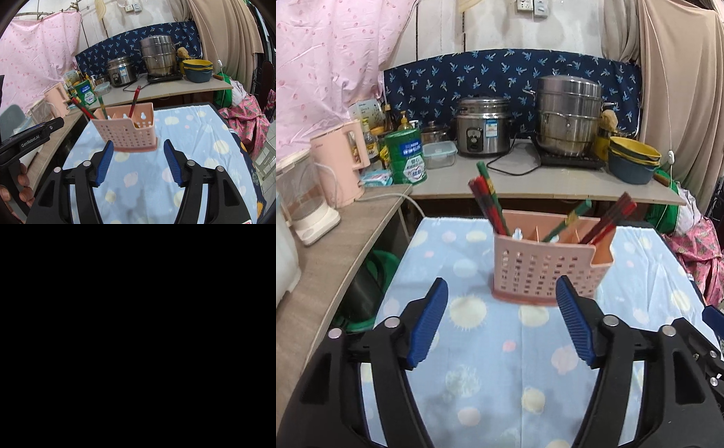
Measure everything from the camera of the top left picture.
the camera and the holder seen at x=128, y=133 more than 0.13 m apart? yes
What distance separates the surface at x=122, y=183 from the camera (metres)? ~0.257 m
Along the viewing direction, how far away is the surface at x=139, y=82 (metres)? ~0.916 m
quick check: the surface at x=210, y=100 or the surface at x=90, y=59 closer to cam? the surface at x=210, y=100
